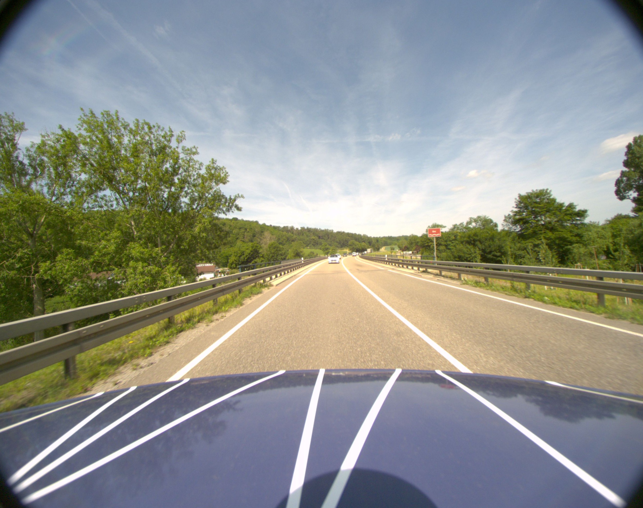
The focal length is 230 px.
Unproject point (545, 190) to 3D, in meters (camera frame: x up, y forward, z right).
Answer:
(13.22, 45.19, 44.53)

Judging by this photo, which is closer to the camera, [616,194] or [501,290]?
[501,290]

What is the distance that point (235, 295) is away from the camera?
762 centimetres

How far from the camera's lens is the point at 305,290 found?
415 inches

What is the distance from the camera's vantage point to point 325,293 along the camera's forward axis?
938cm

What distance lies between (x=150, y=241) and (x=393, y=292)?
2727 cm

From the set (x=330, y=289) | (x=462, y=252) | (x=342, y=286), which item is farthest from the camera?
(x=462, y=252)

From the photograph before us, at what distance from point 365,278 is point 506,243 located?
39.8m

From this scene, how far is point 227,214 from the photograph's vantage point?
27764mm

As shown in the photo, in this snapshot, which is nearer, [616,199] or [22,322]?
[22,322]

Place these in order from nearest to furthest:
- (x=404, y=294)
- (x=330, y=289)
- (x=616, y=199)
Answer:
(x=404, y=294) → (x=330, y=289) → (x=616, y=199)

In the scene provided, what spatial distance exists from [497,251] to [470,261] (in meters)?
4.36

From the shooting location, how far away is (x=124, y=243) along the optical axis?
2158 cm

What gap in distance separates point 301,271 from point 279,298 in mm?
12420

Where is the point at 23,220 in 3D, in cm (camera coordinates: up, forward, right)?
(352, 2213, -2935)

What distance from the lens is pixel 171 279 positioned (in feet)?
70.7

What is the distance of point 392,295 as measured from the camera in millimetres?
8718

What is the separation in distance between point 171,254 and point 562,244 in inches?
2614

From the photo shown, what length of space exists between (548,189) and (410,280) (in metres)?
52.1

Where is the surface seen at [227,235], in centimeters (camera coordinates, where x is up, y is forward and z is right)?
(280, 2999, -1262)

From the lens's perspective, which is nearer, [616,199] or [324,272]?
[324,272]

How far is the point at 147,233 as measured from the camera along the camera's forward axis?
77.5 feet

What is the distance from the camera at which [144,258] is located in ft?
65.9
